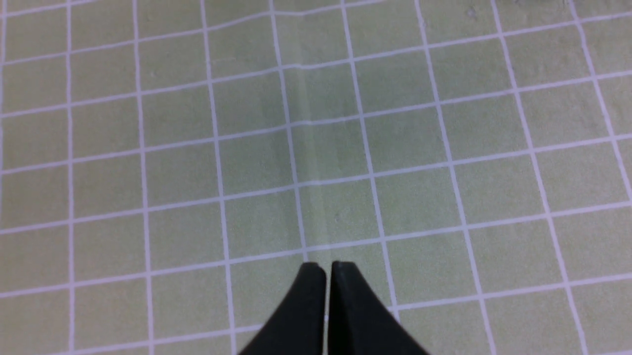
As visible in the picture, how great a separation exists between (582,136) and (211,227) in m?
0.23

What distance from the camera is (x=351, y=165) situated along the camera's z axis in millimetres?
274

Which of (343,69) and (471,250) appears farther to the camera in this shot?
(343,69)

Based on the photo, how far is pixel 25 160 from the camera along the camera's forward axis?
29.3 cm

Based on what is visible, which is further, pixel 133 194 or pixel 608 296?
pixel 133 194

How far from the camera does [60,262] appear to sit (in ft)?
0.91

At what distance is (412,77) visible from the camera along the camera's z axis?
11.19 inches

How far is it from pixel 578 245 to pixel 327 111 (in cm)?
16.6

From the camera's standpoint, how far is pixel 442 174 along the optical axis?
0.27m

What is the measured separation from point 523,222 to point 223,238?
6.97 inches

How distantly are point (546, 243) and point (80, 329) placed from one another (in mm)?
276

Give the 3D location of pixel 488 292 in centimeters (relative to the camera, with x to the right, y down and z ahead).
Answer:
(9.6, 6.2, 25.2)

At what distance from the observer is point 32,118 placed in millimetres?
299

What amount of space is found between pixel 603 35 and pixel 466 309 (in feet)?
0.63

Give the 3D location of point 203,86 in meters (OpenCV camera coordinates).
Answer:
(-0.075, -0.064, 0.294)

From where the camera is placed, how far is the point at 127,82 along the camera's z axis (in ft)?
0.98

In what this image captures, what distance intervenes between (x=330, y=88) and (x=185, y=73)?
0.320 feet

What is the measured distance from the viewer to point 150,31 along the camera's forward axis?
1.007 feet

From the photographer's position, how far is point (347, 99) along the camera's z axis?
284 mm

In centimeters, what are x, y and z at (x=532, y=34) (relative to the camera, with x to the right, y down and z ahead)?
(13.6, -9.4, 28.4)
